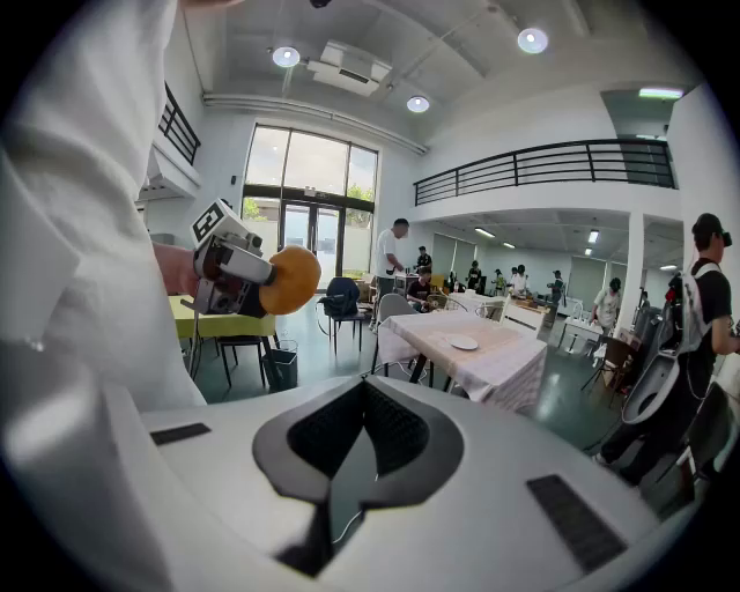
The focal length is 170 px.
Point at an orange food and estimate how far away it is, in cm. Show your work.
Position in the image: (290, 278)
Endpoints: (278, 315), (302, 247)
Apparent span = sqrt((302 - 278)**2 + (315 - 247)**2) = 72 px
True span ~ 8.5 cm
Distance from the camera = focal length * true span / apparent span = 170 * 8.5 / 72 = 20.1 cm
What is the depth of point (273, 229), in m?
3.81
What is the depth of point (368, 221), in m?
4.87
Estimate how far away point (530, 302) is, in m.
3.02
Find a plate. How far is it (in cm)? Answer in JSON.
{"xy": [463, 343], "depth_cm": 73.8}
